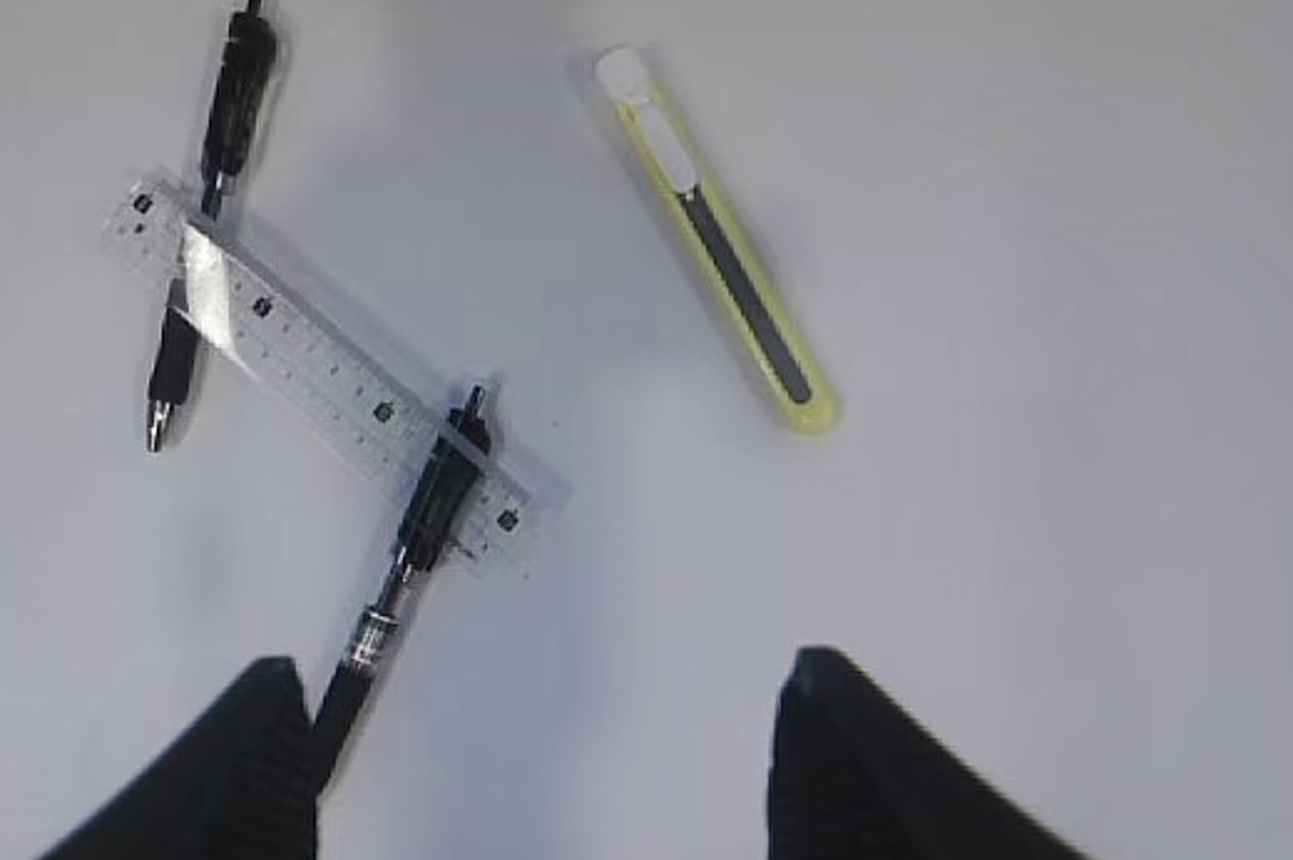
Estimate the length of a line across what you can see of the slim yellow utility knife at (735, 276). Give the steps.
Real size ≈ 12.8 cm
Endpoints: (610, 50), (821, 431)
Size in pixels = √((821 - 610)² + (431 - 50)²) = 436 px
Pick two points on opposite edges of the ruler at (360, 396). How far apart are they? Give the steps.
Real size ≈ 16.2 cm
Endpoints: (129, 194), (525, 541)
Size in pixels = √((525 - 129)² + (541 - 194)²) = 527 px
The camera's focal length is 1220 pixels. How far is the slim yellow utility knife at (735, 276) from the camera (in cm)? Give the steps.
Distance from the camera = focal length · real size / size in pixels = 1220 · 12.8 / 436 = 35.8 cm
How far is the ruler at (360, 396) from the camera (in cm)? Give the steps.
Distance from the camera = focal length · real size / size in pixels = 1220 · 16.2 / 527 = 37.5 cm
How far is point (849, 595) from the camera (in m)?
0.358
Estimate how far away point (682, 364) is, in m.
0.367
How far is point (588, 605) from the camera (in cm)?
36.7
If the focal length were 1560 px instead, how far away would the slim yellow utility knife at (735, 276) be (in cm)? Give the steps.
Distance from the camera = focal length · real size / size in pixels = 1560 · 12.8 / 436 = 45.8 cm
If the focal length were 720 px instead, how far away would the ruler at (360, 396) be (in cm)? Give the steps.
Distance from the camera = focal length · real size / size in pixels = 720 · 16.2 / 527 = 22.1 cm
